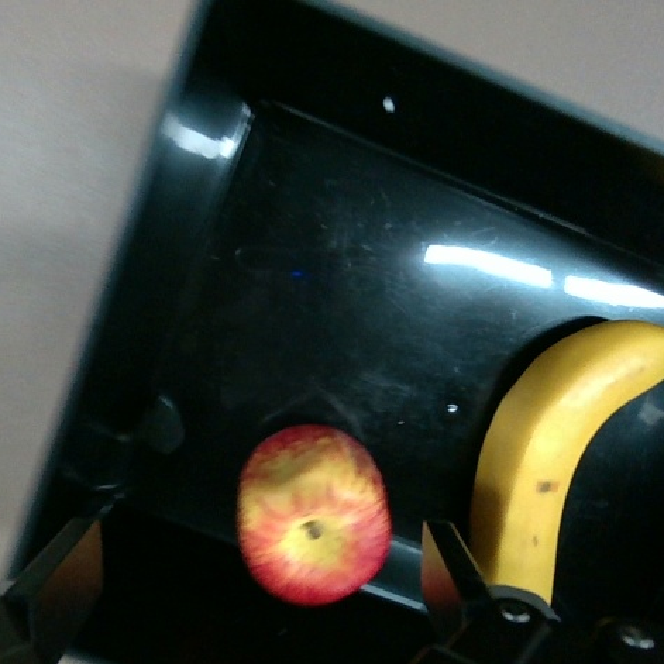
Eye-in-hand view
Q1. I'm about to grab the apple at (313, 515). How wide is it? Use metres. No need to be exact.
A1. 0.06 m

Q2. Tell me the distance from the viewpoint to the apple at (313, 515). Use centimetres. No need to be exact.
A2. 22 cm

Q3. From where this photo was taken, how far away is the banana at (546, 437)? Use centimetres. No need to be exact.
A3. 24 cm

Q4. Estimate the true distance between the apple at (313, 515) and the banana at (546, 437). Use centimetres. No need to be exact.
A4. 11 cm

